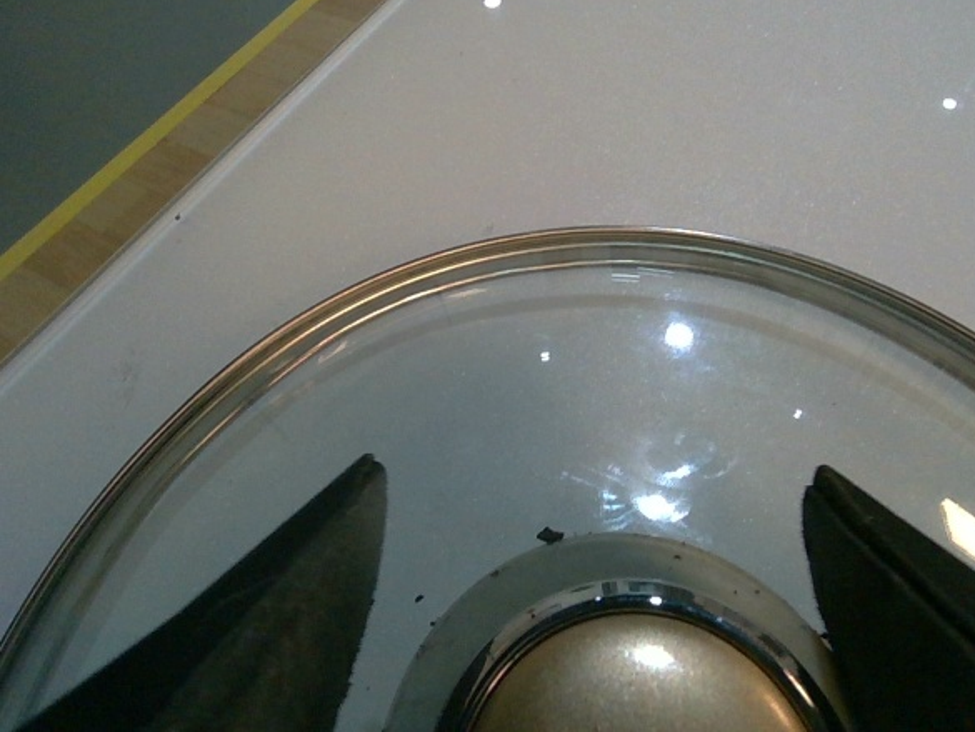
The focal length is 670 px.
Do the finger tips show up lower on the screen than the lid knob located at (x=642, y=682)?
no

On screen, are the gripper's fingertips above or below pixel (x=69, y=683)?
above

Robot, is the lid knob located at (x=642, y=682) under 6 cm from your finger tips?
yes

